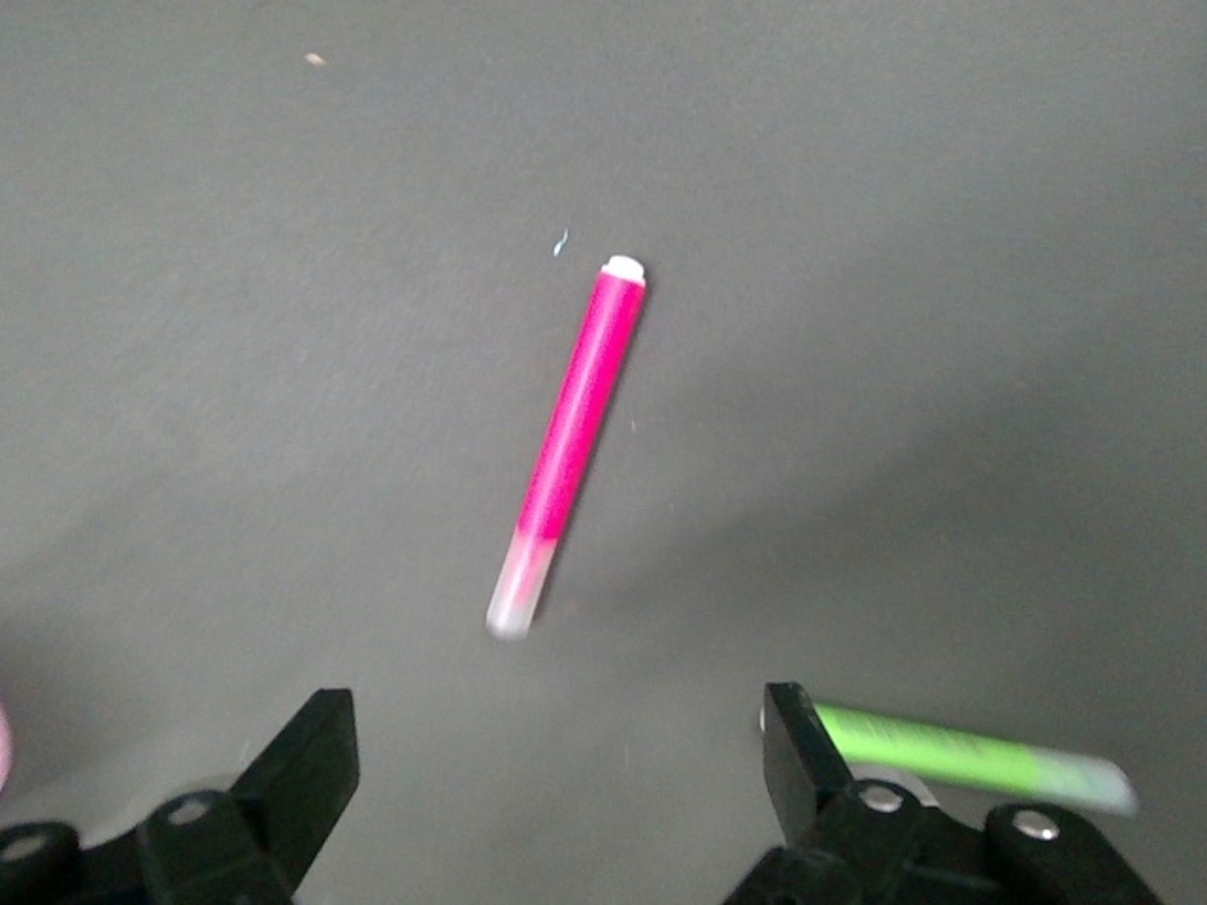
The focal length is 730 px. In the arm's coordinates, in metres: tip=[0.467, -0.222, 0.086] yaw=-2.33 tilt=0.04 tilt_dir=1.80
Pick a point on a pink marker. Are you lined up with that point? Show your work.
Pink marker: pixel (613, 310)
Going straight down, the gripper lands at: (587, 600)
Error right in the picture ~ 0.013 m
Error up in the picture ~ 0.102 m
Picture right, in the arm's axes = (cos(yaw), sin(yaw)) = (cos(-2.33), sin(-2.33)) = (-0.688, -0.725)
Picture up, in the arm's axes = (-sin(yaw), cos(yaw)) = (0.725, -0.688)
Move = error right * picture right + error up * picture up = 0.013 * (-0.688, -0.725) + 0.102 * (0.725, -0.688) = (0.065, -0.080) m
New position = tip + move = (0.467, -0.222) + (0.065, -0.080) = (0.532, -0.302) m
Length of the move = sqrt(0.065**2 + (-0.080)**2) = 0.103 m
Lined up (within 0.02 m)? 0.103 >= 0.02, so no
